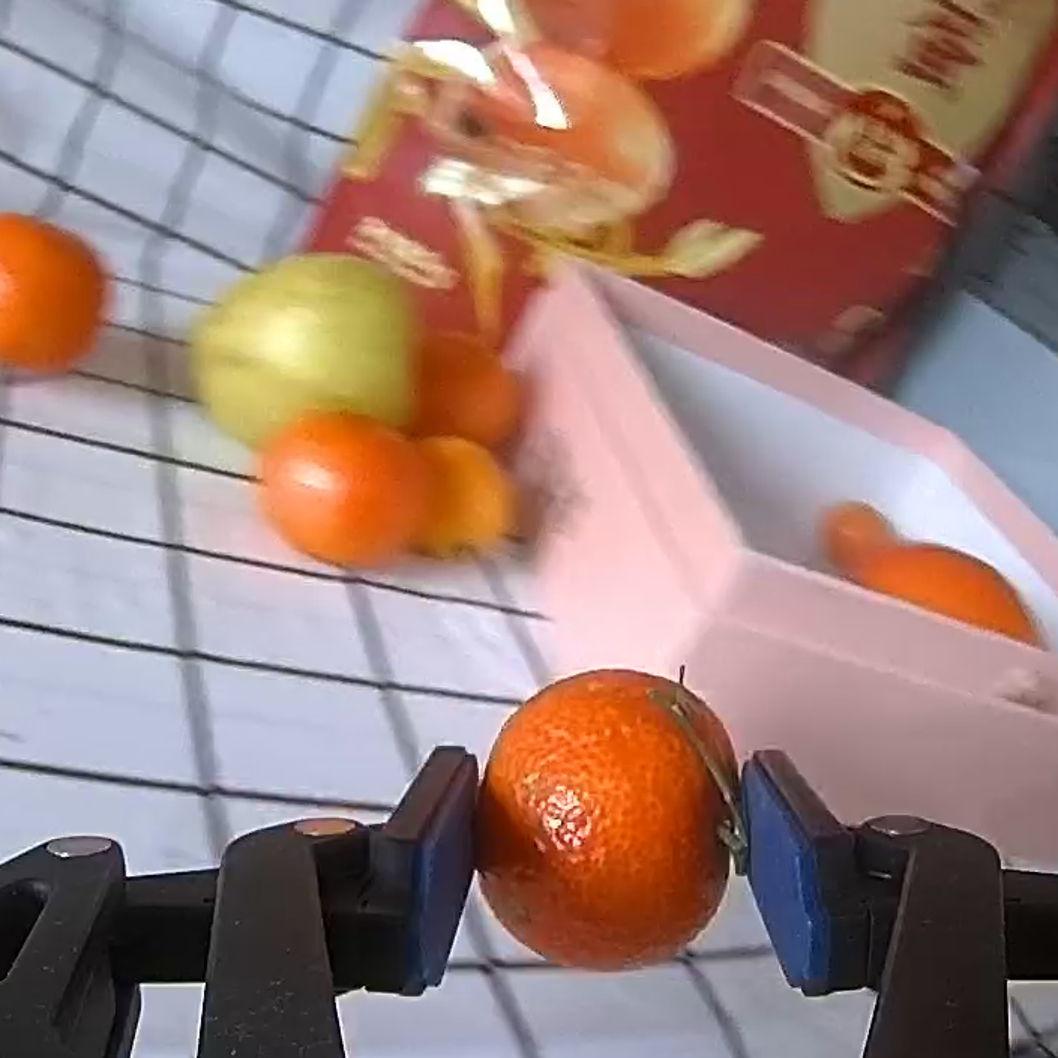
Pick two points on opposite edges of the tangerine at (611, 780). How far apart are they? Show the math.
Physical size ≈ 4.0 cm
Opposite edges: (611, 670), (611, 971)
Size in the image = 971 − 670 = 301 px
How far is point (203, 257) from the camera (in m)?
0.405
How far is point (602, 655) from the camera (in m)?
0.278
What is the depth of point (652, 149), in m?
0.398
